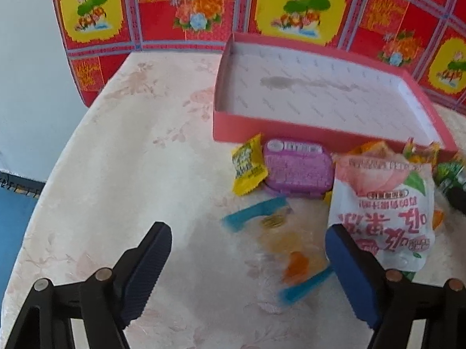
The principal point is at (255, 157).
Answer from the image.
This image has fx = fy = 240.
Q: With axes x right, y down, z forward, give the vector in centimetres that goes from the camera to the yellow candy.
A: [0.0, 0.3, 16.0]
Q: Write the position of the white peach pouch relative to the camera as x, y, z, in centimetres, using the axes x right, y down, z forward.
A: [8.0, 2.9, 11.9]
